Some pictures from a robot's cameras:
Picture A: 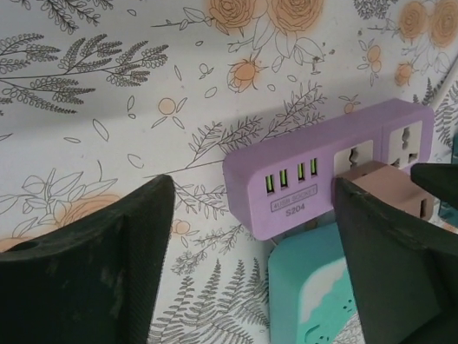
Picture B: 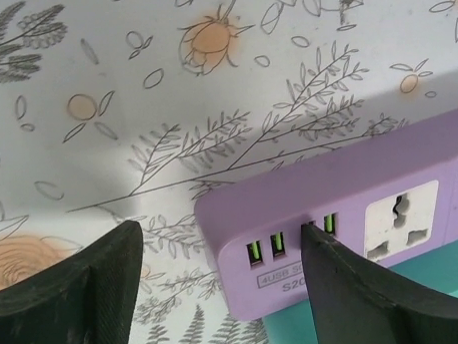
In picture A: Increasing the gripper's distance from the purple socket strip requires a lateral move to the left.
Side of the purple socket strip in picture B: right.
